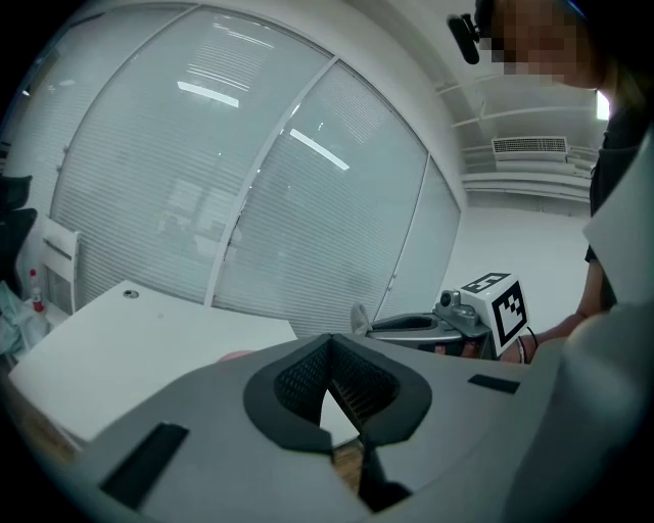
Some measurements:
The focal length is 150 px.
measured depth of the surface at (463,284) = 154.4 centimeters
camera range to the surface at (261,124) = 51.5 centimeters
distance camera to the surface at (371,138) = 79.4 centimeters
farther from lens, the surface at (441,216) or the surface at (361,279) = the surface at (441,216)
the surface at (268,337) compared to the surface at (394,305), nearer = the surface at (268,337)
